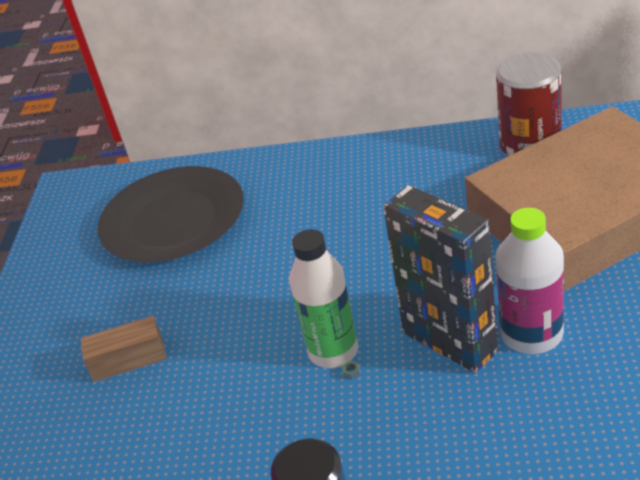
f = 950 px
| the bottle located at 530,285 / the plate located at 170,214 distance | 19.5 inches. |
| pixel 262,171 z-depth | 48.1 inches. |
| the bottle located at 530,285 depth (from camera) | 33.9 inches. |
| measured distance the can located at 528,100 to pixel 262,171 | 13.6 inches. |
